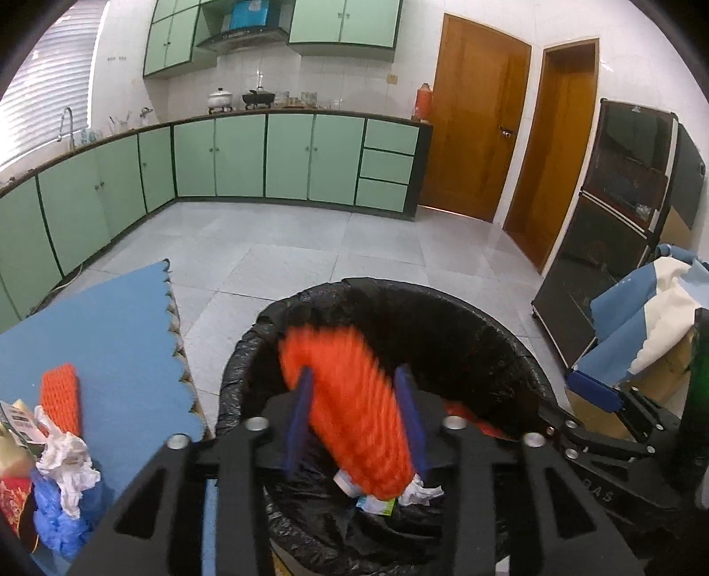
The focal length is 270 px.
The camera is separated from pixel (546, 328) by 3.4 feet.
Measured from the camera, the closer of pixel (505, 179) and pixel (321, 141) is pixel (321, 141).
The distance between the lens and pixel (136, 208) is 4.7 feet.
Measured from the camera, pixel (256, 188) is 6.1 feet away.
